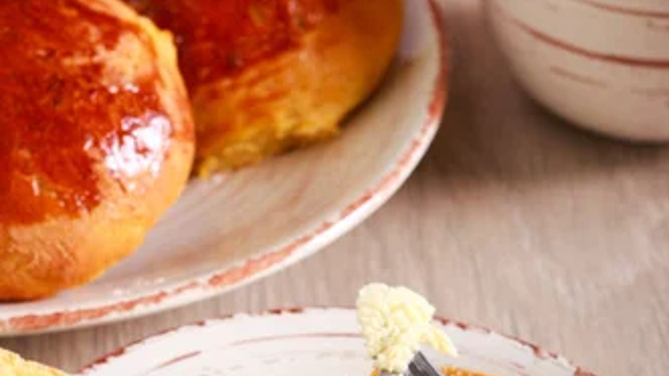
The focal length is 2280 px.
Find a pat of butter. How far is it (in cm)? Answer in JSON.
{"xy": [397, 326], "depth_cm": 55.1}
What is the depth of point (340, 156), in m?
0.69
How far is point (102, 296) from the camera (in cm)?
62.2
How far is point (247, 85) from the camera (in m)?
0.68
